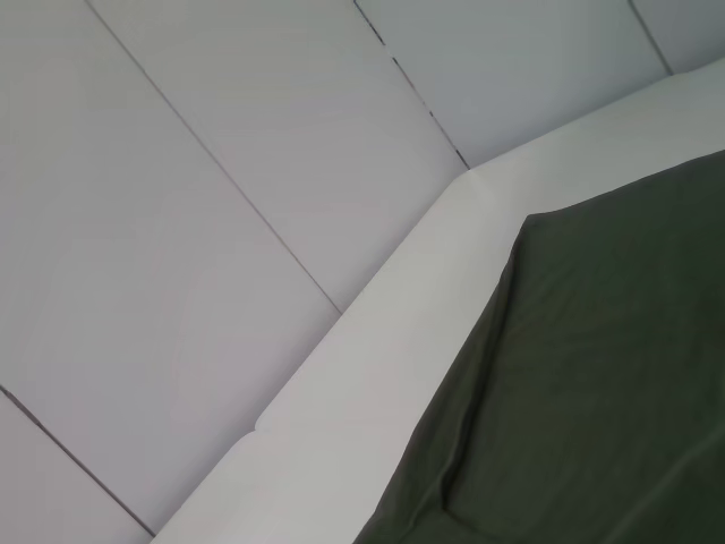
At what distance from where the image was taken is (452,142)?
1217 mm

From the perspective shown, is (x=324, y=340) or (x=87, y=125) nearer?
(x=87, y=125)

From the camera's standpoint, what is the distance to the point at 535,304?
0.629m

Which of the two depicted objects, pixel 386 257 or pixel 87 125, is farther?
pixel 386 257

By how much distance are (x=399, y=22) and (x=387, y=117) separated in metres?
0.149

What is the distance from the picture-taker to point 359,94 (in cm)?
112.0

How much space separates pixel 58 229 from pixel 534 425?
592mm

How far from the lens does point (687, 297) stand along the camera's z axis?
1.608ft

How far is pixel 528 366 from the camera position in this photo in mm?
550

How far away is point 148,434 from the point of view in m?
0.829

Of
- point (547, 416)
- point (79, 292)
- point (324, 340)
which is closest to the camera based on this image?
point (547, 416)

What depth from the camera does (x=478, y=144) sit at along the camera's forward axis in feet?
3.877

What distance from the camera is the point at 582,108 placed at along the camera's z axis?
1017 mm

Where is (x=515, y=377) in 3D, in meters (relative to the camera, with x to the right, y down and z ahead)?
(0.117, 0.081, 0.547)

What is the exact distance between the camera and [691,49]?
0.872 metres

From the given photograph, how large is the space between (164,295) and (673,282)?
1.964 feet

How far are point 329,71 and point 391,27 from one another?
0.421 ft

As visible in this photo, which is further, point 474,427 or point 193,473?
point 193,473

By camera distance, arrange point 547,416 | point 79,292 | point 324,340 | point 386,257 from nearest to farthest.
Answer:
1. point 547,416
2. point 79,292
3. point 324,340
4. point 386,257

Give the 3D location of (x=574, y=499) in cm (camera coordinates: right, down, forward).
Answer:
(11.9, 13.0, 40.2)

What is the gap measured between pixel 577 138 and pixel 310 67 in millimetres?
414

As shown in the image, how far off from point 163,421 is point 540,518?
1.840ft

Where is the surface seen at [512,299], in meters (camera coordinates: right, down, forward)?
(0.139, 0.023, 0.665)
